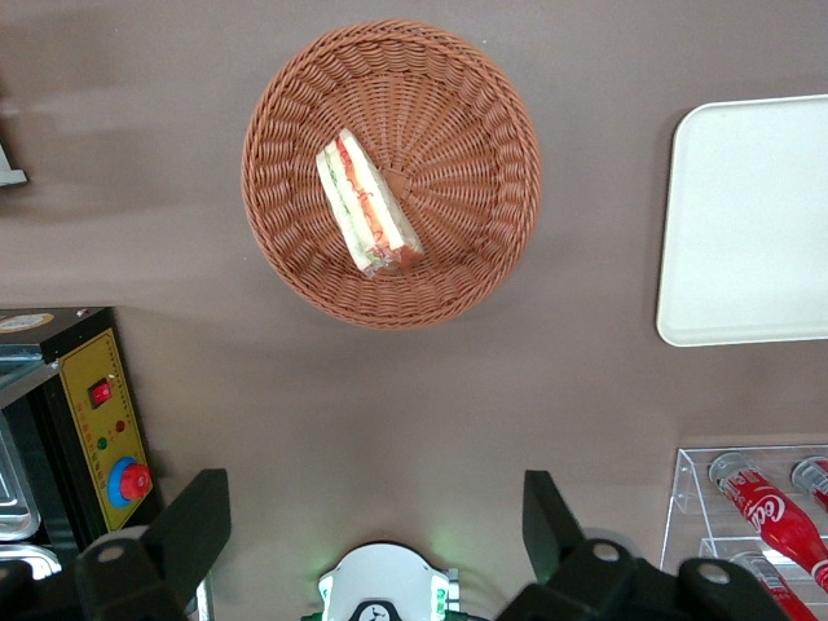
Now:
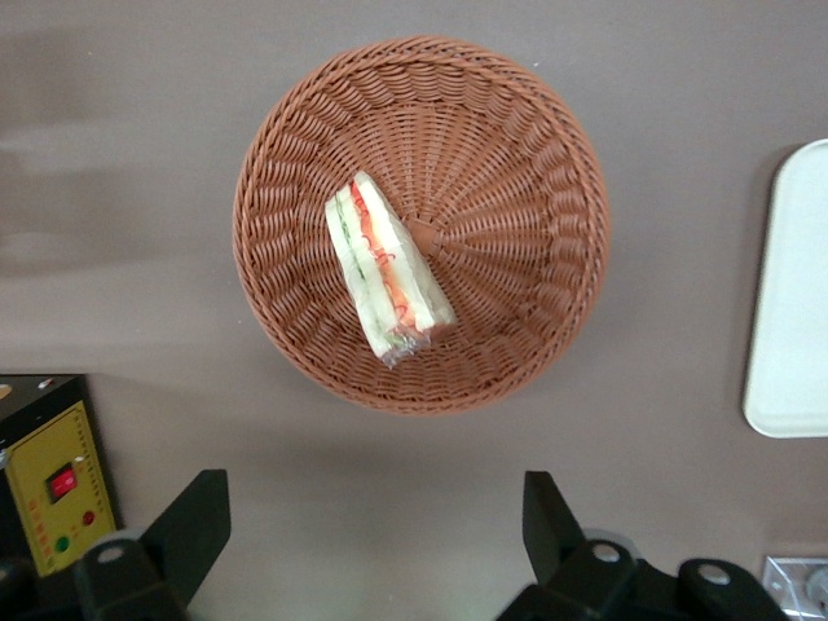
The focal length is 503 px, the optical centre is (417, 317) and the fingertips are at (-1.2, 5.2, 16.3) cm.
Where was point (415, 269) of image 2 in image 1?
[389, 205]
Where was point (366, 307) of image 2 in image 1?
[351, 233]
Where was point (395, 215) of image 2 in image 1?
[373, 164]
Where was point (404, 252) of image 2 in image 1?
[380, 191]
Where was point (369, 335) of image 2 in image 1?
[354, 255]
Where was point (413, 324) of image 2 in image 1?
[387, 245]
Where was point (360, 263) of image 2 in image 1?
[345, 200]
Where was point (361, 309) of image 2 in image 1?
[347, 235]
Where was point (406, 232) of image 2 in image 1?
[382, 178]
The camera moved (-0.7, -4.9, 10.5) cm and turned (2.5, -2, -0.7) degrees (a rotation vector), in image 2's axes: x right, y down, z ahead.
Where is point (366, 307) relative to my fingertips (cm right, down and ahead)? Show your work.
Match in image 1: (351, 233)
Lens distortion: small
Corrected for the turn = (351, 233) rotated by (-2.5, 2, 0.7) degrees = (370, 255)
Shift in y = 255 - 307 = -52 px
Pixels from centre = 255 - 317 = -62 px
Depth = (focal length * move down - pixels from centre * move ahead) / shift = (503 * (-4.9) - (-62) * 10.5) / (-52) = (-2464.7 - (-651)) / (-52) = -1813.7 / (-52) = 34.9 cm
Right of the camera = (x - centre x) * depth / focal length = (366 - 417) * 34.9 / 503 = -3.5 cm
Down from the camera = (y - centre y) * depth / focal length = (307 - 317) * 34.9 / 503 = -0.7 cm
Offset = (right, down, depth) - fingertips = (-3.5, -0.7, 34.9) - (-1.2, 5.2, 16.3) = (-2.3, -5.9, 18.6) cm
Between the fingers? no
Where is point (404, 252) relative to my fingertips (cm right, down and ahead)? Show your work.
Match in image 1: (380, 191)
Lens distortion: small
Corrected for the turn = (380, 191) rotated by (-2.5, 2, 0.7) degrees = (399, 214)
Shift in y = 214 - 252 = -38 px
Pixels from centre = 214 - 317 = -103 px
Depth = (focal length * move down - pixels from centre * move ahead) / shift = (503 * (-4.9) - (-103) * 10.5) / (-38) = (-2464.7 - (-1081.5)) / (-38) = -1383.2 / (-38) = 36.4 cm
Right of the camera = (x - centre x) * depth / focal length = (404 - 417) * 36.4 / 503 = -0.9 cm
Down from the camera = (y - centre y) * depth / focal length = (252 - 317) * 36.4 / 503 = -4.7 cm
Offset = (right, down, depth) - fingertips = (-0.9, -4.7, 36.4) - (-1.2, 5.2, 16.3) = (0.3, -9.9, 20.1) cm
Between the fingers? no
